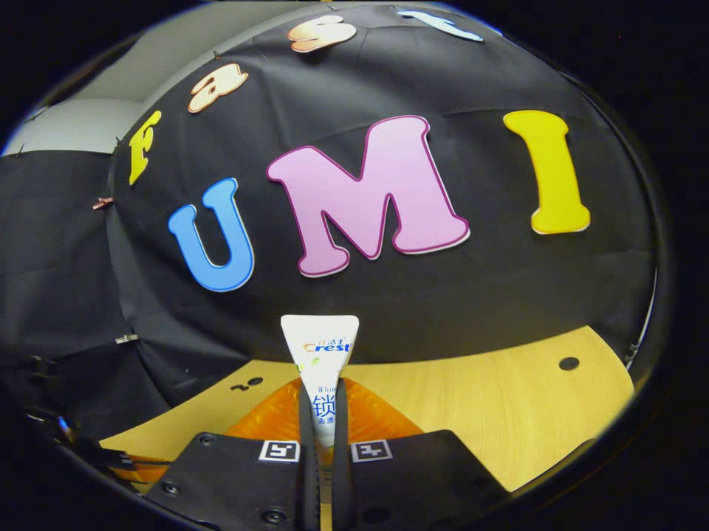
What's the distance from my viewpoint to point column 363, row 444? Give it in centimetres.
6.3 centimetres

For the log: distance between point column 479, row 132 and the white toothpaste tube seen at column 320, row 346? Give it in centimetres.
47.6 centimetres

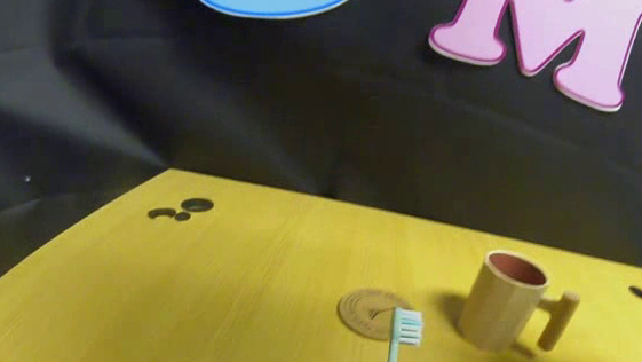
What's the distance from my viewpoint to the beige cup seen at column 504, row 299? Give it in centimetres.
30.7 centimetres

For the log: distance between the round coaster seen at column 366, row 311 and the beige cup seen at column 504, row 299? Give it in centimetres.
14.9 centimetres

